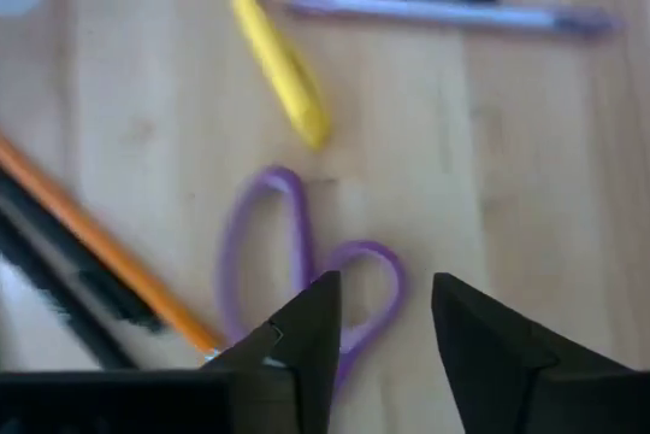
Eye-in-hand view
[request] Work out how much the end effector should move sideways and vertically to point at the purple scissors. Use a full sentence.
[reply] The end effector points straight at the purple scissors after shifting 4.1 centimeters left and 1.6 centimeters up.
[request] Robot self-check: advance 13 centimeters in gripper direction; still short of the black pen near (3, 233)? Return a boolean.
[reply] False
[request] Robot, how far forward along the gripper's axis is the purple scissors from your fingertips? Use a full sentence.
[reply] The axial distance from the jaws to the purple scissors is 6.4 centimeters.
